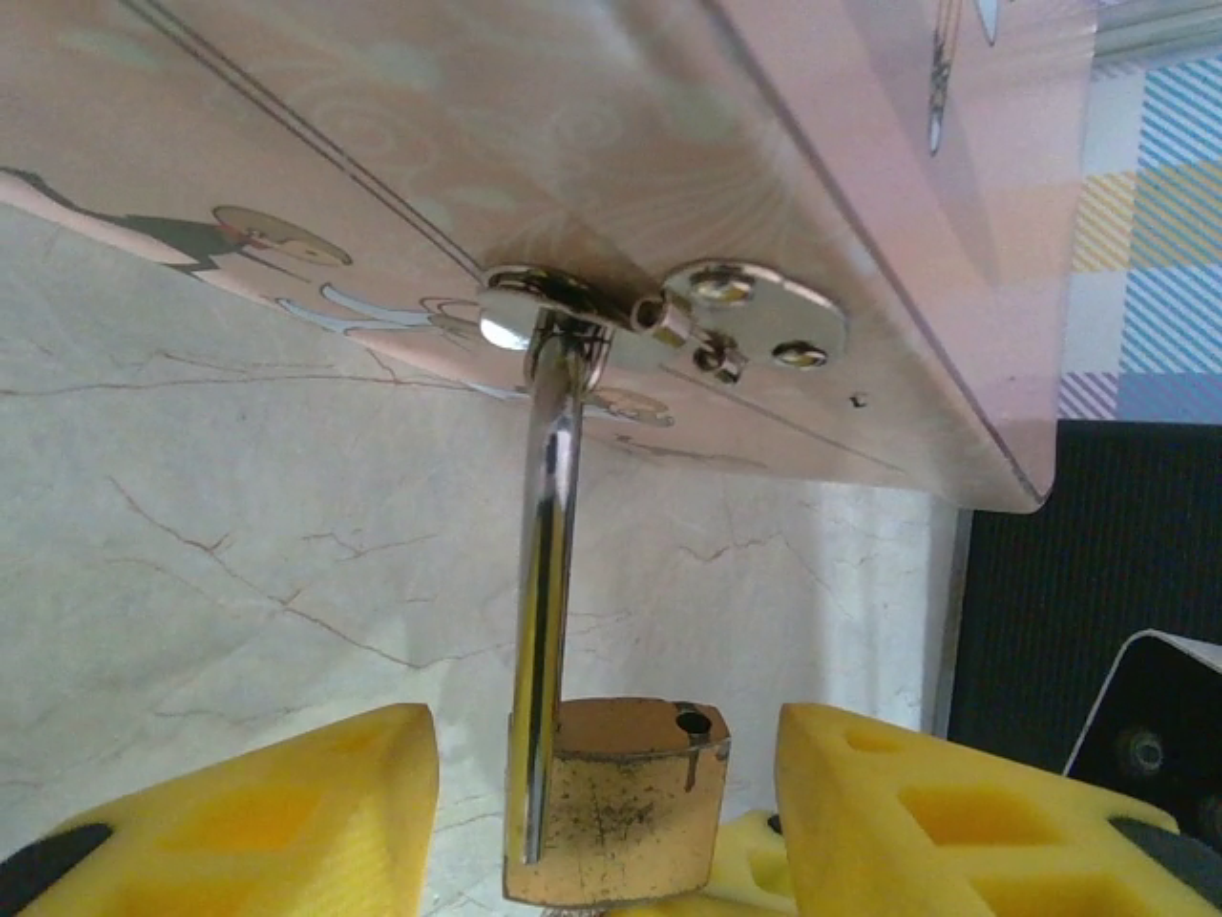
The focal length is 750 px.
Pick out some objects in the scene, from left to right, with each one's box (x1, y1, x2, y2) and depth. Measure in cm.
1. brass padlock: [504, 309, 729, 909], 9.7 cm
2. plaid cloth: [1060, 55, 1222, 424], 60.5 cm

